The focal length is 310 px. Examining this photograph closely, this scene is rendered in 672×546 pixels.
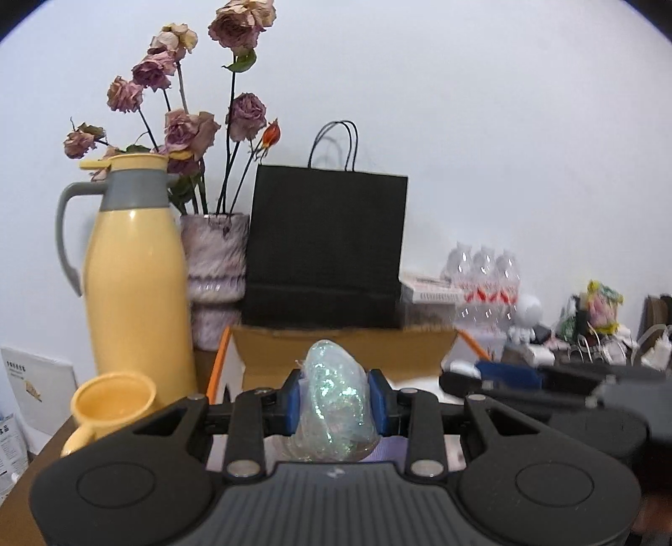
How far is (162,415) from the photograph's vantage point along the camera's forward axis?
7.9 centimetres

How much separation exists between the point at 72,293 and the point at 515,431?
2.879 ft

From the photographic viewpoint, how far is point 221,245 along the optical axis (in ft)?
1.549

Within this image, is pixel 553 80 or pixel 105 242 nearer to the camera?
pixel 105 242

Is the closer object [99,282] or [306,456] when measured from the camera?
[306,456]

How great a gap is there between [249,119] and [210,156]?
0.211m

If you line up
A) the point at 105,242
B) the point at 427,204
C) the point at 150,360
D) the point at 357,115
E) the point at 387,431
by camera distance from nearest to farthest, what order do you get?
the point at 387,431 → the point at 105,242 → the point at 150,360 → the point at 357,115 → the point at 427,204

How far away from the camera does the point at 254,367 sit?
40.4 cm

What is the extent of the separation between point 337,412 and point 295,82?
24.61 inches

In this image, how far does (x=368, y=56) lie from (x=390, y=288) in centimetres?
49.2

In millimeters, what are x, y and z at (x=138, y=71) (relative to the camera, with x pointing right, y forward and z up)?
(-257, 256, 300)

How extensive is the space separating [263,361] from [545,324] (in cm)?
73.2

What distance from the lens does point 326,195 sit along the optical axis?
48.2 centimetres

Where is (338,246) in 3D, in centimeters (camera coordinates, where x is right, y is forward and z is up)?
(0.2, 50.1, 9.2)

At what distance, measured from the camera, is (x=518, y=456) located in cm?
5.7

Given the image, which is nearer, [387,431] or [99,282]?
[387,431]

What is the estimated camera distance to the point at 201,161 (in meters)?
0.390

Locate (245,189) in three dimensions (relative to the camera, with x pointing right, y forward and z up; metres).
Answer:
(-0.173, 0.545, 0.215)

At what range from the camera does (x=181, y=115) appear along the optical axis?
32.8 cm

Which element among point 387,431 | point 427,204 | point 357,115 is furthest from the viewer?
point 427,204

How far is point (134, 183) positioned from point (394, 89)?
20.72 inches

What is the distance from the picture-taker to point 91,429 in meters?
0.192

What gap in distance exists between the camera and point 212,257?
471 mm
